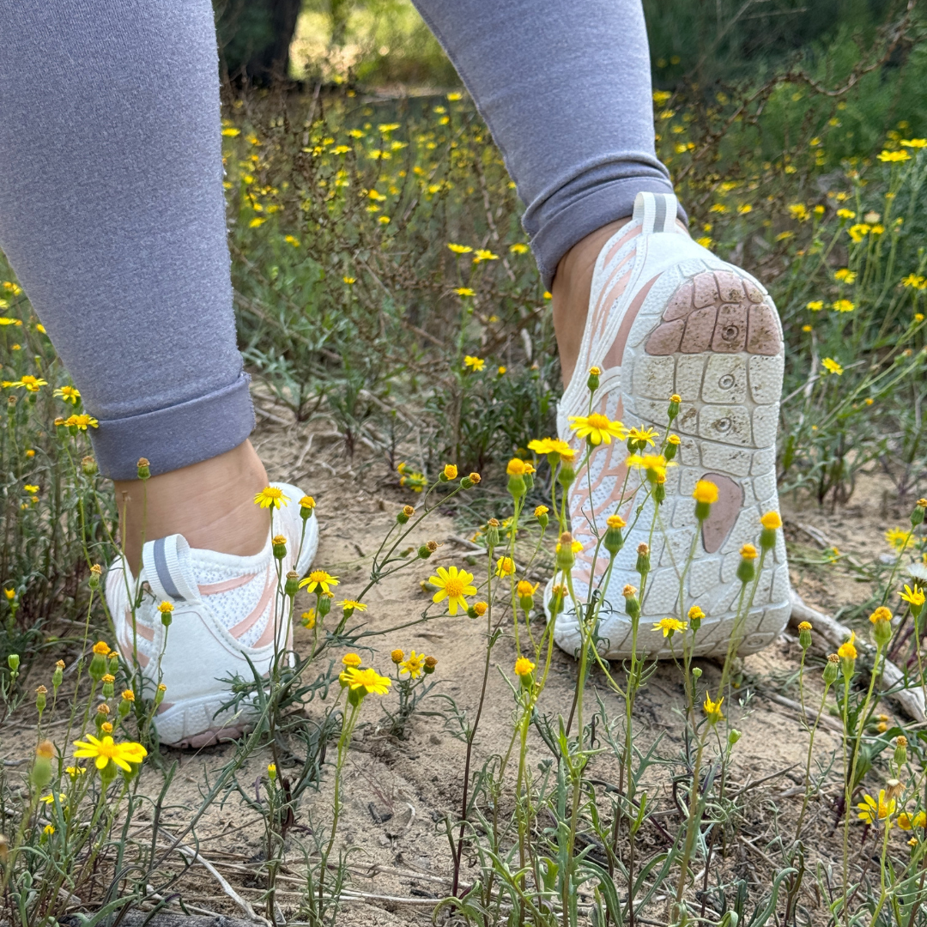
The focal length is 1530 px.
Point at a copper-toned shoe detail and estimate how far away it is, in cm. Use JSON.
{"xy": [716, 318], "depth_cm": 80.5}
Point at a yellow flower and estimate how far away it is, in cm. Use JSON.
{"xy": [109, 752], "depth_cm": 60.0}
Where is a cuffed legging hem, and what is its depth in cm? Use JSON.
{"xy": [176, 433], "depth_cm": 78.6}
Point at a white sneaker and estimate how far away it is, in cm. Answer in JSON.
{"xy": [716, 427], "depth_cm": 82.5}
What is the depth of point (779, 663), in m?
0.938
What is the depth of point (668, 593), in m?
0.826
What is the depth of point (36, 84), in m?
0.715
